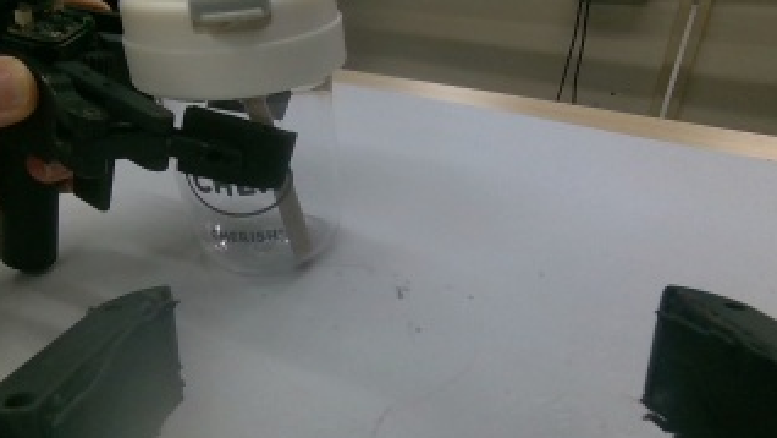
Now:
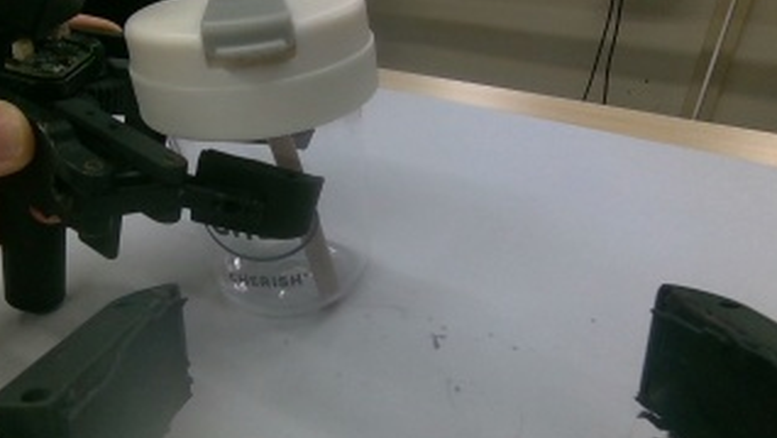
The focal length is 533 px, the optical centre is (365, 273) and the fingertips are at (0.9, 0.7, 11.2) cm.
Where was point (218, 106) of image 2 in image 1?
[203, 67]
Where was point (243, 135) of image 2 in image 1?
[224, 96]
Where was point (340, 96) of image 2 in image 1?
[311, 62]
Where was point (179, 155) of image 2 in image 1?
[167, 109]
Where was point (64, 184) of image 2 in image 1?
[64, 130]
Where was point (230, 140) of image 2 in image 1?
[213, 101]
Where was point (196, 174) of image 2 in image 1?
[182, 128]
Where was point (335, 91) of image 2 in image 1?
[306, 58]
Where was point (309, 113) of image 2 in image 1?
[283, 76]
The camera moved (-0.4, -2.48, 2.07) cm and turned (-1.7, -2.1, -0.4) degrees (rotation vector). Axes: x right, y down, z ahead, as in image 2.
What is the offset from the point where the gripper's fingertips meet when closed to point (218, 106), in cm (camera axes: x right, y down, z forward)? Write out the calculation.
Match in image 1: (203, 67)
Lens distortion: small
Corrected for the turn = (203, 67) rotated by (1.7, 2.1, 0.4) degrees = (224, 50)
Parallax in y = 50 - 106 = -56 px
Pixels from centre = 50 - 273 = -223 px
Depth = (focal length * move down - pixels from centre * move ahead) / parallax = (533 * (-2.48) - (-223) * 2.07) / (-56) = (-1321.84 - (-461.61)) / (-56) = -860.23 / (-56) = 15.4 cm
Right of the camera = (x - centre x) * depth / focal length = (218 - 365) * 15.4 / 533 = -4.2 cm
Down from the camera = (y - centre y) * depth / focal length = (106 - 273) * 15.4 / 533 = -4.8 cm
From the fingertips = (right, down, depth) - fingertips = (-4.2, -4.8, 15.4) - (0.9, 0.7, 11.2) = (-5.1, -5.5, 4.2) cm
Between the fingers? no
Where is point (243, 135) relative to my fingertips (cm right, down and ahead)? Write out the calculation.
Match in image 1: (224, 96)
Lens distortion: small
Corrected for the turn = (224, 96) rotated by (1.7, 2.1, 0.4) degrees = (245, 79)
Parallax in y = 79 - 135 = -56 px
Pixels from centre = 79 - 273 = -194 px
Depth = (focal length * move down - pixels from centre * move ahead) / parallax = (533 * (-2.48) - (-194) * 2.07) / (-56) = (-1321.84 - (-401.58)) / (-56) = -920.26 / (-56) = 16.4 cm
Right of the camera = (x - centre x) * depth / focal length = (243 - 365) * 16.4 / 533 = -3.8 cm
Down from the camera = (y - centre y) * depth / focal length = (135 - 273) * 16.4 / 533 = -4.2 cm
From the fingertips = (right, down, depth) - fingertips = (-3.8, -4.2, 16.4) - (0.9, 0.7, 11.2) = (-4.7, -4.9, 5.2) cm
Between the fingers? no
